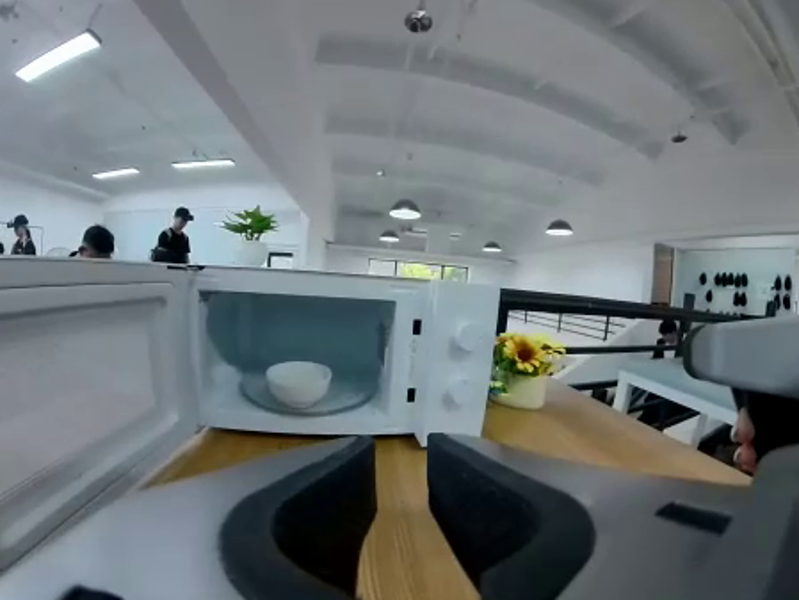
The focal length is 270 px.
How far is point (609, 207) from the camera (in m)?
4.70
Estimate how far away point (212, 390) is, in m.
0.36
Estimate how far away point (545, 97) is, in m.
2.81
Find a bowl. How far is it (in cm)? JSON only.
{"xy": [298, 385], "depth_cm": 37.1}
